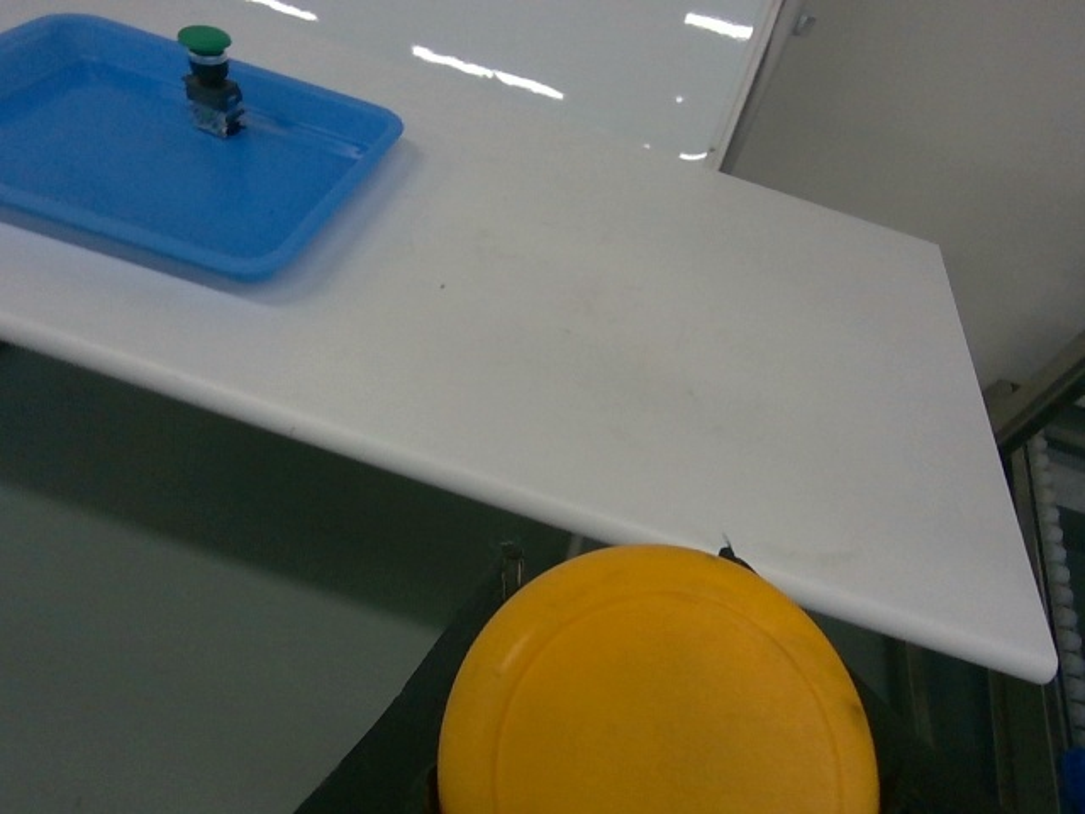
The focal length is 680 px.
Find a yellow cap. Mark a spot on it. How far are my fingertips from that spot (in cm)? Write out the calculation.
Where the fingertips would meet: at (614, 580), depth: about 10.1 cm
Yellow cap: at (650, 679), depth: about 6.5 cm
Ahead = object depth - fingertip depth = 6.5 - 10.1 = -3.6 cm
Right of the fingertips: about 0.0 cm
Down from the fingertips: about 0.1 cm
Straight-line distance = sqrt(ahead^2 + right^2 + down^2) = sqrt((-3.6)^2 + 0.0^2 + 0.1^2) = 3.6 cm
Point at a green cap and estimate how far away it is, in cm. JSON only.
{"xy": [205, 41], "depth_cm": 51.7}
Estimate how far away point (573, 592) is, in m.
0.070
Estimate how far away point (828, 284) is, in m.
0.632
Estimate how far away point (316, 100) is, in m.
0.591
